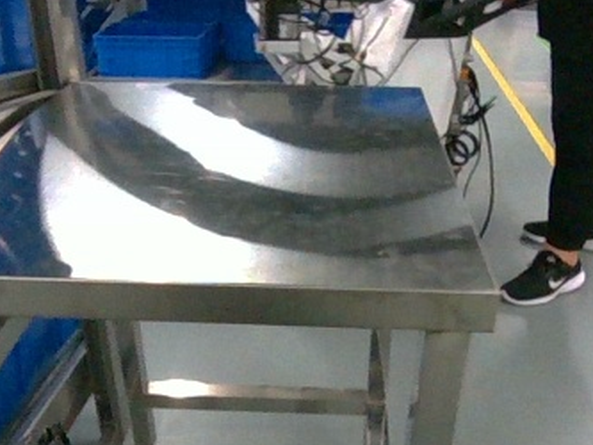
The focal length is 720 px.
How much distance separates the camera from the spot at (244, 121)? 37.7 in
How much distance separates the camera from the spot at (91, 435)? 57.7 in
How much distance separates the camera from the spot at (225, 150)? 33.8 in
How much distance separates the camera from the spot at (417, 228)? 26.2 in
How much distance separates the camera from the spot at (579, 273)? 83.9 in
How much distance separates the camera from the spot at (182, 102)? 40.8 in
